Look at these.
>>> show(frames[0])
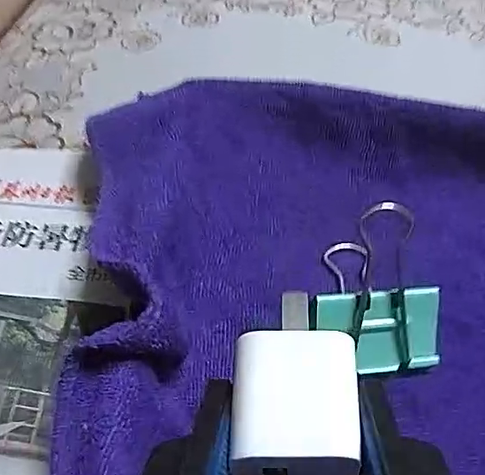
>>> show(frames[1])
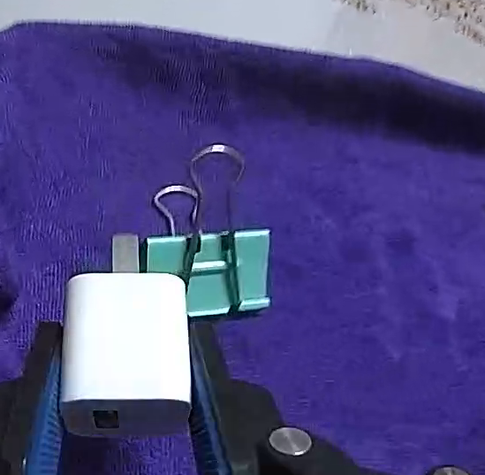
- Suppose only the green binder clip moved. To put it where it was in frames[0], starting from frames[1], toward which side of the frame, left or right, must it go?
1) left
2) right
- 2) right
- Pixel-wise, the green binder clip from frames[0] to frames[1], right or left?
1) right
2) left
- 2) left
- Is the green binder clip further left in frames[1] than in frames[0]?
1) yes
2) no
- 1) yes
